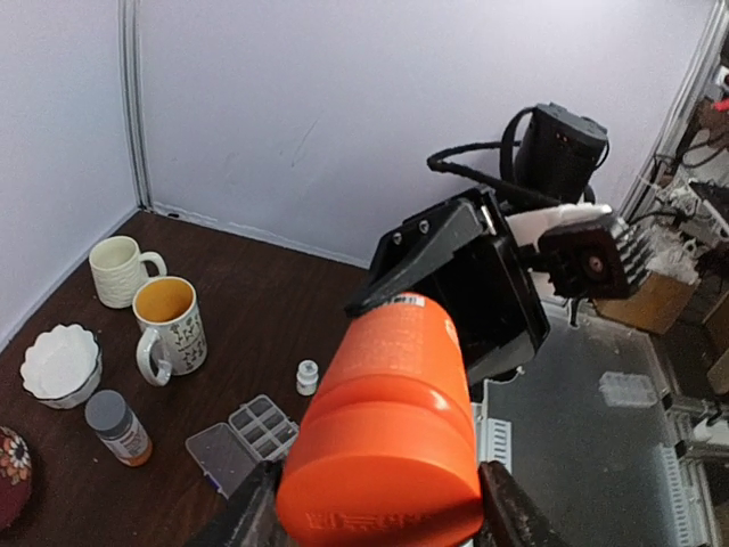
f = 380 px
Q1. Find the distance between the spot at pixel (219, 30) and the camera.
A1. I'd say 55.1 cm.

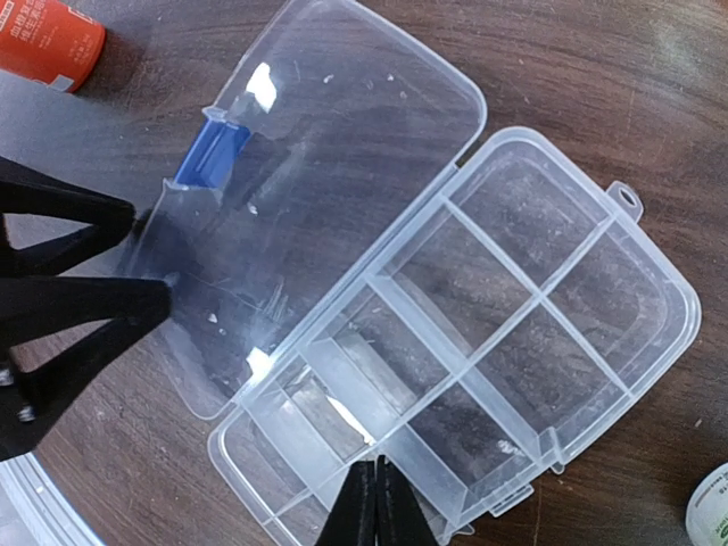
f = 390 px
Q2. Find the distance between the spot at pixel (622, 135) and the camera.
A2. I'd say 8.4 cm.

